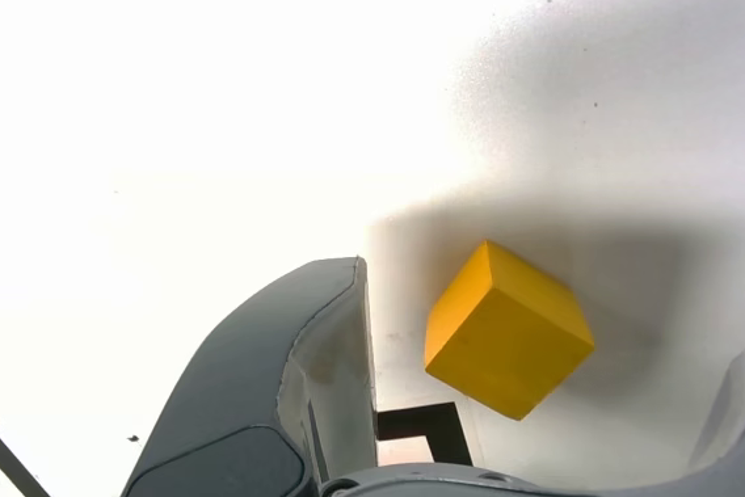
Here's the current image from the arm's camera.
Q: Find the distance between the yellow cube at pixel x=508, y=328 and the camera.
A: Estimated at 6.4 in.
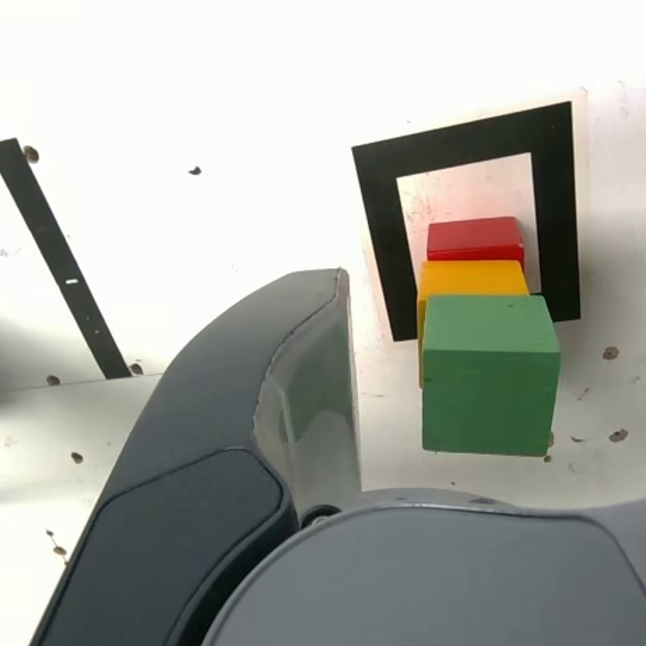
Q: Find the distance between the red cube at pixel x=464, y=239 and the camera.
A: Estimated at 9.5 in.
